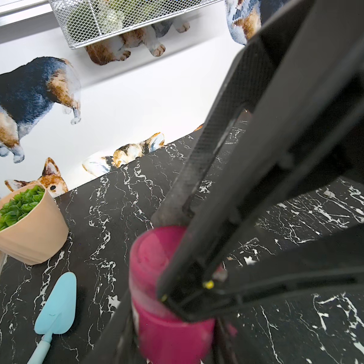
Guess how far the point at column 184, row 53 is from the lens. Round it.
Looking through the camera, the point at column 184, row 53 is about 64 centimetres away.
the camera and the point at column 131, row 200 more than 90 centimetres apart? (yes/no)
No.
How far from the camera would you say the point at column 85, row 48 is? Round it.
The camera sees the point at column 85, row 48 at a depth of 52 centimetres.
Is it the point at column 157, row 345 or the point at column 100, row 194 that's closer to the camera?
The point at column 157, row 345 and the point at column 100, row 194 differ in depth, and the closer of them is the point at column 157, row 345.
